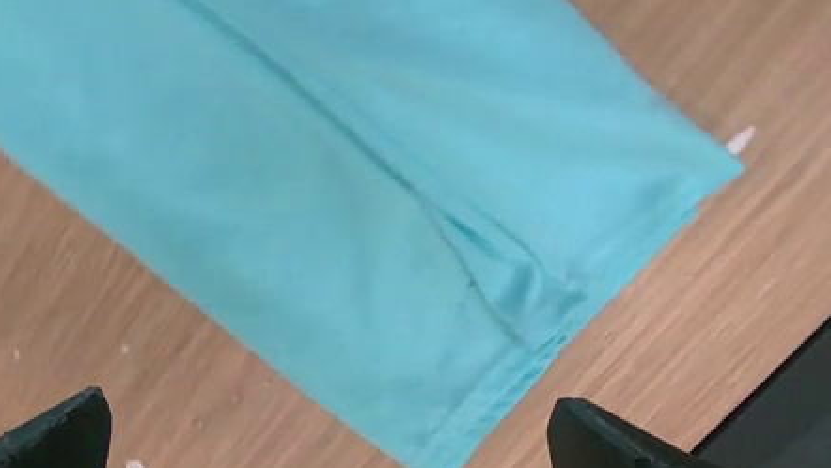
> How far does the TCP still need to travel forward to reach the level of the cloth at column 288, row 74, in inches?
8.8
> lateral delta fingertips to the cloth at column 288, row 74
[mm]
left 24
